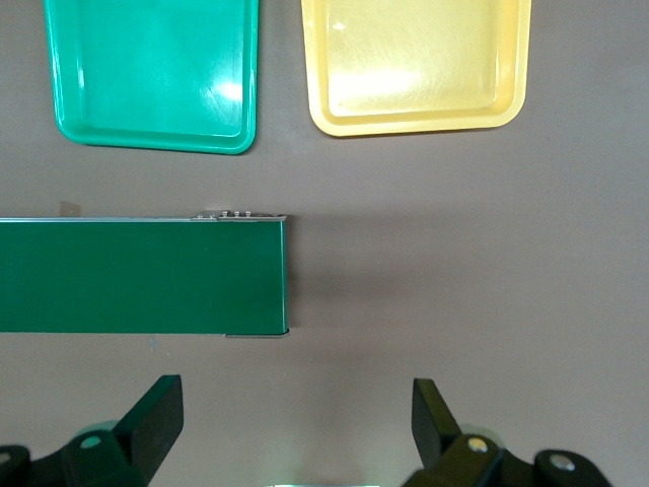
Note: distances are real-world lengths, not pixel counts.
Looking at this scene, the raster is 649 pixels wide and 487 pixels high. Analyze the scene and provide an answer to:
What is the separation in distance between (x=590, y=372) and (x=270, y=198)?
0.549 meters

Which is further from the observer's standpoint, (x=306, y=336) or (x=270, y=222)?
(x=306, y=336)

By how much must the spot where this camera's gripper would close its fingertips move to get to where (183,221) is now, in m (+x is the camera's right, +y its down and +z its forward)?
(-0.164, -0.088, 0.312)

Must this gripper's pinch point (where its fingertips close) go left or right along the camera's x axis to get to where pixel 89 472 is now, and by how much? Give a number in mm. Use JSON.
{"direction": "left", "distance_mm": 46}

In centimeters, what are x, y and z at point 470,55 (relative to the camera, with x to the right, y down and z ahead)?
(17.8, -23.7, 48.6)

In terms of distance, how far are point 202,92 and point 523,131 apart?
1.376ft

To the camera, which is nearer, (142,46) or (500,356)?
(142,46)

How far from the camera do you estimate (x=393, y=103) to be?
50.1 centimetres

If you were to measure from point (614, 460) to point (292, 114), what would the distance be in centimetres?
74.0

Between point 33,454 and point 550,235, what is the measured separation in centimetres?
87.8

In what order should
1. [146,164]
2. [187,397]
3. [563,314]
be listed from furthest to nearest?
[187,397], [563,314], [146,164]

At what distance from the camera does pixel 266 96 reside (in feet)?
1.647

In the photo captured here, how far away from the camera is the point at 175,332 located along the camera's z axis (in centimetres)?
50.9

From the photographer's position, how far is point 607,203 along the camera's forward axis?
1.740 feet

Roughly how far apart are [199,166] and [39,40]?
0.247 metres

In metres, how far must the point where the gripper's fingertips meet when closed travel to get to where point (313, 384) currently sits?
0.468

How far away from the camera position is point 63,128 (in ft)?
1.612

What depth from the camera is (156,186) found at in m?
0.533

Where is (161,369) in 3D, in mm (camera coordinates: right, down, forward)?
(-256, 193, 603)

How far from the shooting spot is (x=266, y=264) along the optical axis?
1.611 ft

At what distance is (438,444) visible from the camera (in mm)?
115

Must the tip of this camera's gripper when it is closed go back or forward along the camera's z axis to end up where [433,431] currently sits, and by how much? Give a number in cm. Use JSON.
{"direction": "back", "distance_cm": 4.5}

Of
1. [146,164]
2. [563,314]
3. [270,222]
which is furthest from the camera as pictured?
[563,314]

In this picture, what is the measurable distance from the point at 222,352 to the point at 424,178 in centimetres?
39.0

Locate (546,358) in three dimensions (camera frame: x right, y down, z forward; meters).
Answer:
(0.332, 0.172, 0.589)

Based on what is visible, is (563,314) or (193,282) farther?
(563,314)

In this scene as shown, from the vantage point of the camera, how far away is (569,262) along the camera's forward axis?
1.809 ft
